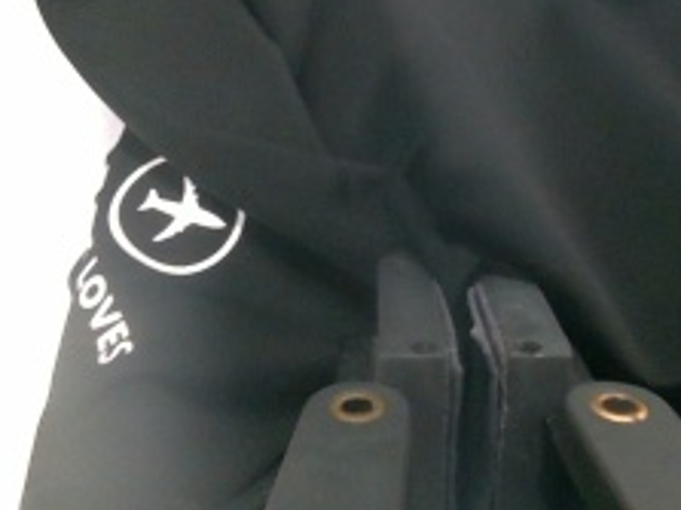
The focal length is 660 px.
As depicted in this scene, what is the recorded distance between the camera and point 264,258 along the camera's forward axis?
0.465ft

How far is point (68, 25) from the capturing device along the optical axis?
0.183 meters

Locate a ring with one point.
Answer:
[175,215]

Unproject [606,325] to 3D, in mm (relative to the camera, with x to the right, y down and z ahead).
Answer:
(48, 13, 117)

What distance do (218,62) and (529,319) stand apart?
4.54 inches

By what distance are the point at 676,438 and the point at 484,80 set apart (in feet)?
0.380

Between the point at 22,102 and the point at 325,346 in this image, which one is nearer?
the point at 325,346

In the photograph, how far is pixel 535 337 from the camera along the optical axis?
0.080 m

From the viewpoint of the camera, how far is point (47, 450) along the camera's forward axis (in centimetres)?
11.6

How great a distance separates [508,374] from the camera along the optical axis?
0.250ft

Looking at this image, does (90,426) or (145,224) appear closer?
(90,426)

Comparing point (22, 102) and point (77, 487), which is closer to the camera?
point (77, 487)

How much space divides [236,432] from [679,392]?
0.261 feet

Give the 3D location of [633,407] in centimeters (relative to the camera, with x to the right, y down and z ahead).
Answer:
(3.2, 1.6, 6.9)

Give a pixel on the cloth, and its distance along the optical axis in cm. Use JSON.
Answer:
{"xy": [597, 154], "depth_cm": 15.0}

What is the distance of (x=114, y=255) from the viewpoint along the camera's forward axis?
0.488 ft

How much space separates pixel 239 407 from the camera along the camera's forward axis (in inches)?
4.79

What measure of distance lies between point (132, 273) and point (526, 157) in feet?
0.293

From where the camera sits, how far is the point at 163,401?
0.120 meters
